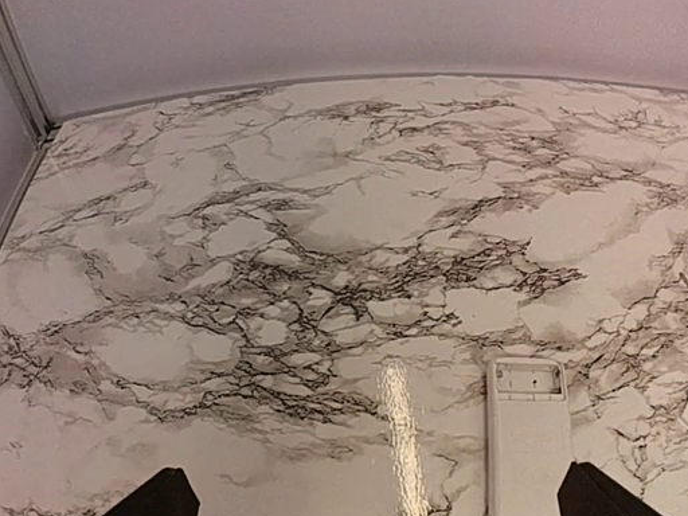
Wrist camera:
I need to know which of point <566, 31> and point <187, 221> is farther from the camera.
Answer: point <566, 31>
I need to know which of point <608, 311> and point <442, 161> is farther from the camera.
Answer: point <442, 161>
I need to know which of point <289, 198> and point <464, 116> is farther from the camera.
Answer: point <464, 116>
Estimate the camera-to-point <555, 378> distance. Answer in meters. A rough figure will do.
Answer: 0.28 m
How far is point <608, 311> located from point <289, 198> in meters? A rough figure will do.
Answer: 0.29 m
